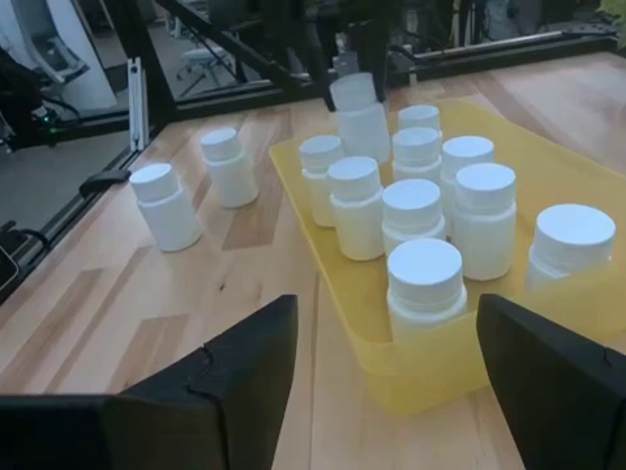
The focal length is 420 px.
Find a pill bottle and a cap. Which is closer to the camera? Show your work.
Pill bottle: pixel (415, 221), depth ≈ 25.0 cm
Cap: pixel (221, 142), depth ≈ 39.2 cm
Compare the depths: 25.0 < 39.2
Answer: pill bottle
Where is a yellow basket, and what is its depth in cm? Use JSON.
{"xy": [423, 370], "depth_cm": 19.3}
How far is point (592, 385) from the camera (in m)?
0.06
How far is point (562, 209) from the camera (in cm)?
21.8
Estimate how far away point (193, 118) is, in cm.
72.5
